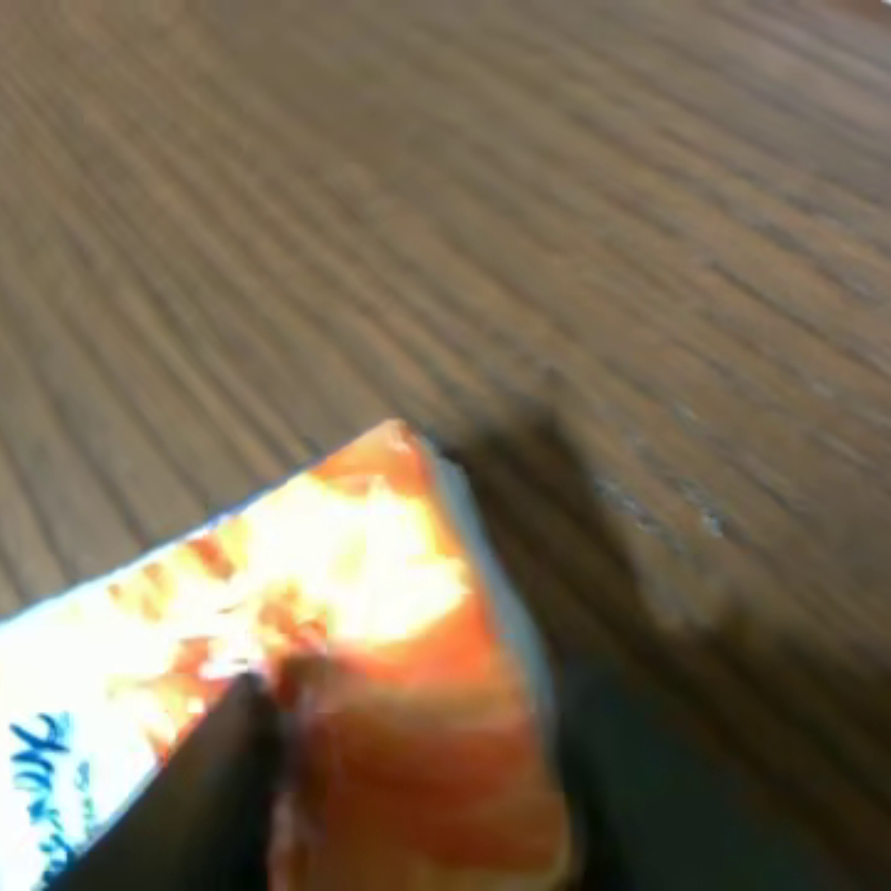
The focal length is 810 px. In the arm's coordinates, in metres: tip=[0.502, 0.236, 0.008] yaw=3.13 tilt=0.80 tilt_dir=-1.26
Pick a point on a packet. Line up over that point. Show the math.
Packet: at (332, 617)
Going straight down, the gripper lands at: (396, 737)
Gap right in the picture ≈ -0.001 m
Gap up in the picture ≈ 0.013 m
Picture right, in the arm's axes = (cos(yaw), sin(yaw)) = (cos(3.13), sin(3.13)) = (-1.000, 0.012)
Picture up, in the arm's axes = (-sin(yaw), cos(yaw)) = (-0.012, -1.000)
Move = gap right * picture right + gap up * picture up = -0.001 * (-1.000, 0.012) + 0.013 * (-0.012, -1.000) = (0.001, -0.013) m
New position = tip + move = (0.502, 0.236) + (0.001, -0.013) = (0.503, 0.223) m
Length of the move = sqrt(0.001^2 + (-0.013)^2) = 0.013 m
Lined up to begin with (within 0.02 m)? 0.013 < 0.02, so yes
